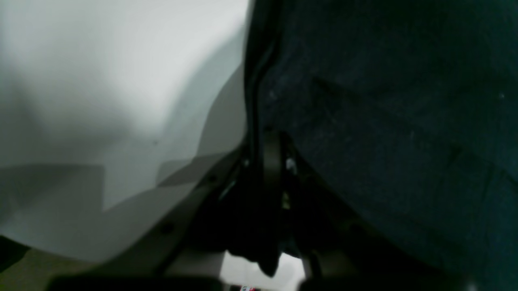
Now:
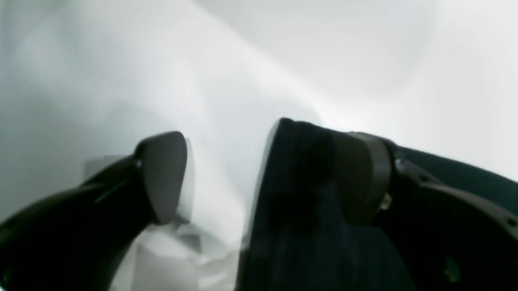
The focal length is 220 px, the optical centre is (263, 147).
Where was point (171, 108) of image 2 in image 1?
out of view
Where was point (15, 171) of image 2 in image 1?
out of view
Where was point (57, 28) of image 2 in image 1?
out of view
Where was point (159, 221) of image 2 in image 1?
on the gripper
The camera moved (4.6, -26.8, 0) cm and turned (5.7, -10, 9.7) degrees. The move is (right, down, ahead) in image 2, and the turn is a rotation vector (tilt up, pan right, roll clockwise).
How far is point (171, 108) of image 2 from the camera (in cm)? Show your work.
Same point in image 1: out of view, so can't triangulate
Estimated depth: about 12.5 cm
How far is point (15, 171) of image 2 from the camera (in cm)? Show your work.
Same point in image 1: out of view, so can't triangulate
Estimated depth: about 12.0 cm
